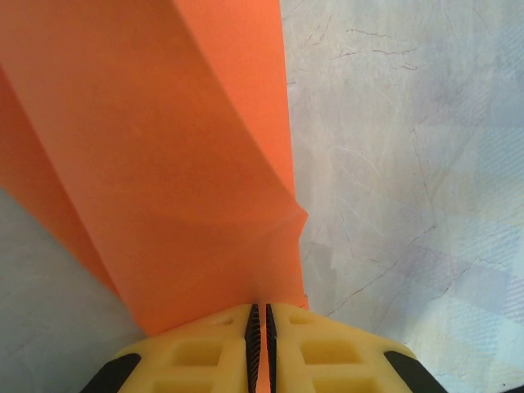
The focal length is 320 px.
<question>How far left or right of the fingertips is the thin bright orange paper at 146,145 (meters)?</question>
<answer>Probably 0.023 m left.</answer>
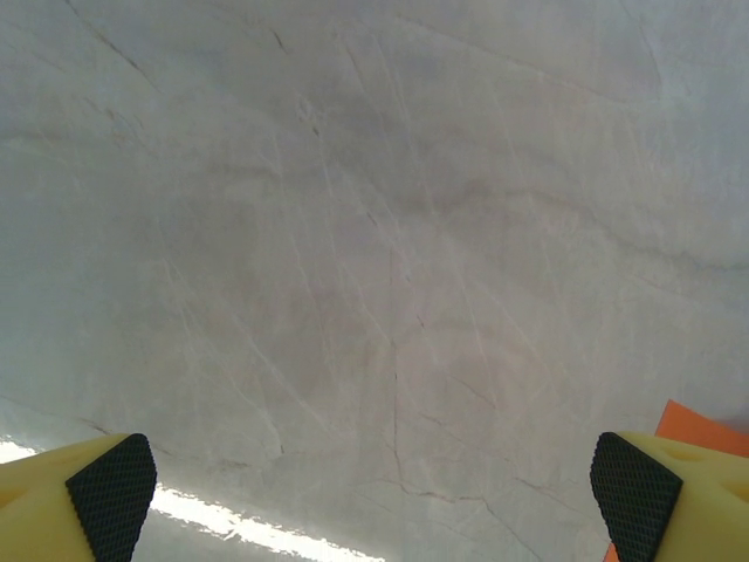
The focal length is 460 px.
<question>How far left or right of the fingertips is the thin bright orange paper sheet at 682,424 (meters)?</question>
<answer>Probably 0.145 m right.</answer>
